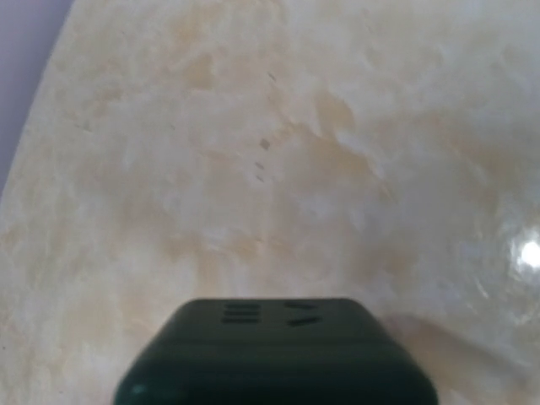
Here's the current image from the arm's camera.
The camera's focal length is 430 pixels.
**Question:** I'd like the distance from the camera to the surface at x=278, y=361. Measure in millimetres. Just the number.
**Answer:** 72

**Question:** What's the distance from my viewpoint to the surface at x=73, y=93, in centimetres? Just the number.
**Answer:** 39.2

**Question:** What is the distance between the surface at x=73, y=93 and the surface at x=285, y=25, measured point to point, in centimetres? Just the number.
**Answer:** 26.5

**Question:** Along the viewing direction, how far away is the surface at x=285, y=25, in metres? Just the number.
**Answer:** 0.216

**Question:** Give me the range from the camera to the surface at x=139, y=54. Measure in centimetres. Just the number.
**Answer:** 31.6

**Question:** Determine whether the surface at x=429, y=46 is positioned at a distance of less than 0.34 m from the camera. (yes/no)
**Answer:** Yes

